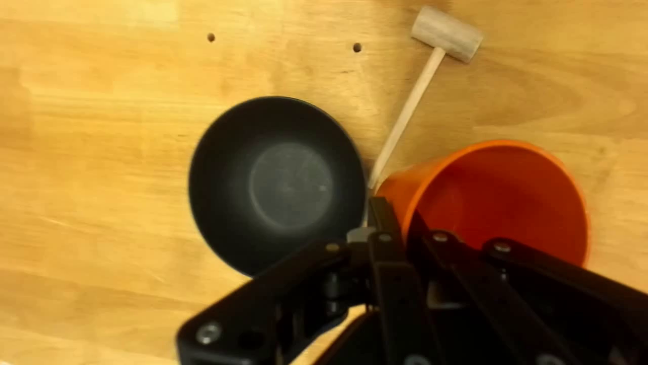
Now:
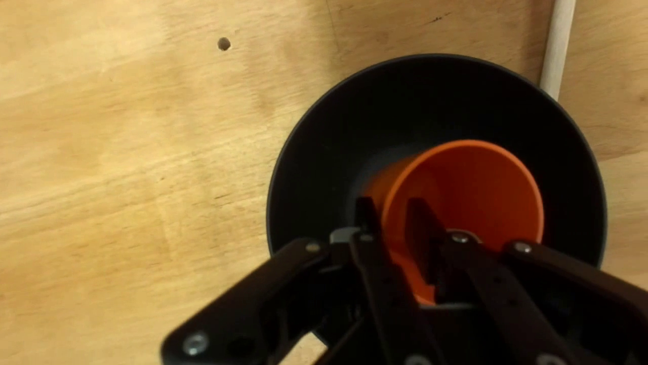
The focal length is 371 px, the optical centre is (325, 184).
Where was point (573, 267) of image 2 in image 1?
on the gripper
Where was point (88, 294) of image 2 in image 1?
[85, 166]
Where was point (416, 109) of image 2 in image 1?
[304, 126]
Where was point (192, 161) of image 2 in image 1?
[170, 107]
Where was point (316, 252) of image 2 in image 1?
on the gripper
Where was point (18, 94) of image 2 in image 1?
[72, 22]
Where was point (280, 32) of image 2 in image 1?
[248, 43]
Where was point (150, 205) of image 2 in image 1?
[137, 125]
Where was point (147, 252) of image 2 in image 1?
[127, 154]
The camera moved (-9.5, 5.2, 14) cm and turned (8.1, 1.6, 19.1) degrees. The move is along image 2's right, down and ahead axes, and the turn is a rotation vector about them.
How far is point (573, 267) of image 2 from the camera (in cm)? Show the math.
Same point in image 1: it moves with the camera, so can't triangulate
Estimated depth ≈ 10.9 cm
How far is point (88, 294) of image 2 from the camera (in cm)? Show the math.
Same point in image 1: (85, 166)
Lens distortion: small
With the camera's turn undone = (85, 166) rotated by (-8.1, -1.6, -19.1) degrees = (82, 302)
Parallax in y = 302 − 294 = 8 px, too small to triangulate
Estimated depth ≈ 28.4 cm
